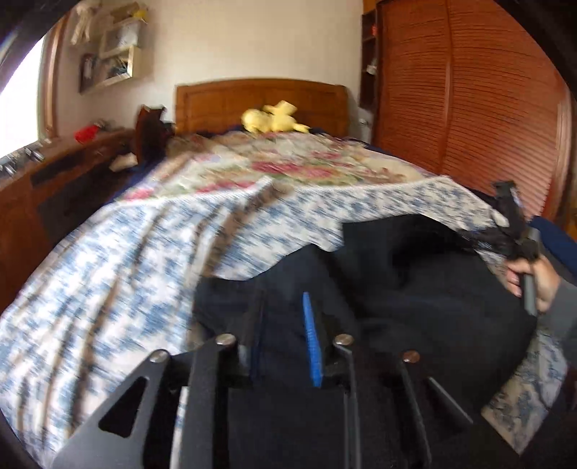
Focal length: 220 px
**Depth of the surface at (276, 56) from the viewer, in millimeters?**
1384 mm

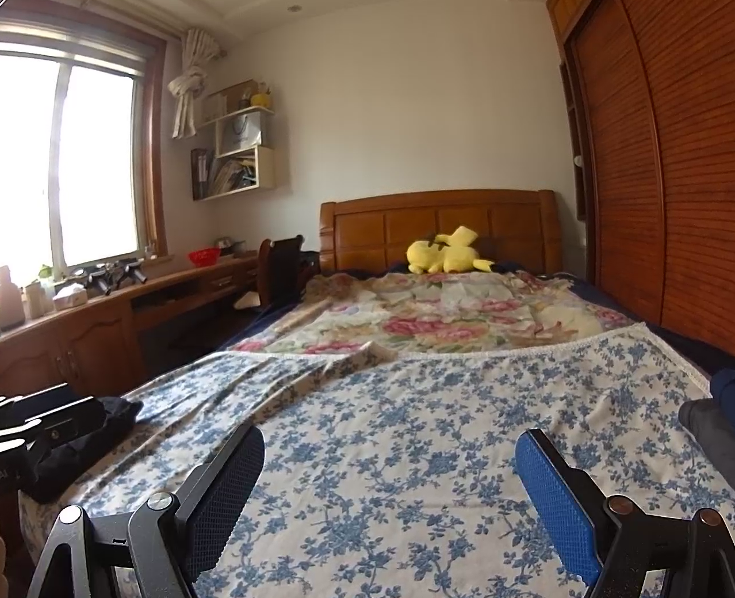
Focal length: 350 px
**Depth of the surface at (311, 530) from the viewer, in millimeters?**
363 mm

